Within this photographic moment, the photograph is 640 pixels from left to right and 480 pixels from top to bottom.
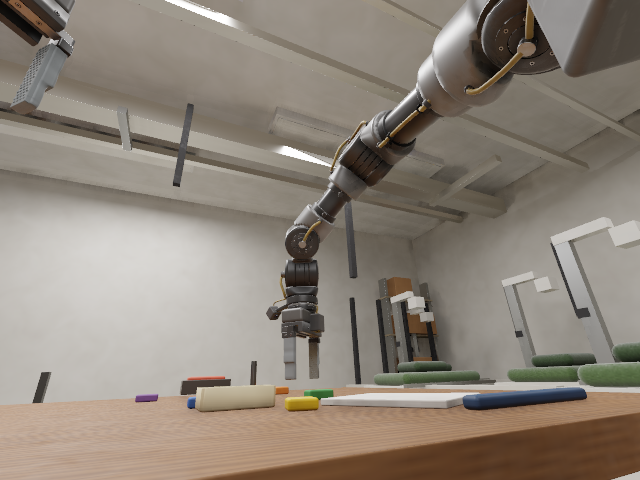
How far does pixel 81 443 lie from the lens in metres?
0.337

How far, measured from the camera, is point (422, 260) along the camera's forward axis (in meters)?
7.060

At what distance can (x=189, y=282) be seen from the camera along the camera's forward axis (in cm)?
502.6

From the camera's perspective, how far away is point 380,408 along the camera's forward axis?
0.583 meters

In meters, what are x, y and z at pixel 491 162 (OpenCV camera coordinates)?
(2.185, -0.987, 3.972)

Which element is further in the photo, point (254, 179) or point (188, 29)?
point (254, 179)

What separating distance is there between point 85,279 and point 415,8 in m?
5.224

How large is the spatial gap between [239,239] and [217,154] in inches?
68.19

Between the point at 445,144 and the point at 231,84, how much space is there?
2.927m

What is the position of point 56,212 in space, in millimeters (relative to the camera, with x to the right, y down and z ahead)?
(-3911, -408, 4628)

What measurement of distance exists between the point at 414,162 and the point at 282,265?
9.586ft

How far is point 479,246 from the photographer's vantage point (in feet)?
18.841

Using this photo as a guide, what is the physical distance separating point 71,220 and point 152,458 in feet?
18.711

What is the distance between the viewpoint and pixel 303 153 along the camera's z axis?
3911mm

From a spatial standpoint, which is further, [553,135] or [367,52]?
[553,135]

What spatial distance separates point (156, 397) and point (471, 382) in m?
3.852

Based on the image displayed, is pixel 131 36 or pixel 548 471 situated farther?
pixel 131 36

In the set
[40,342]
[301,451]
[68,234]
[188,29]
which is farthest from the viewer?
[68,234]

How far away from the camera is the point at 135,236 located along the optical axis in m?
4.954

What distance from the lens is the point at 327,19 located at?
2.804 meters

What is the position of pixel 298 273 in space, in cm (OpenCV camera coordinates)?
(-4.7, 7.3, 68.0)

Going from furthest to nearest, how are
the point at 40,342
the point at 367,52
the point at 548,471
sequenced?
the point at 40,342 > the point at 367,52 > the point at 548,471

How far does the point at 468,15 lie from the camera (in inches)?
12.82
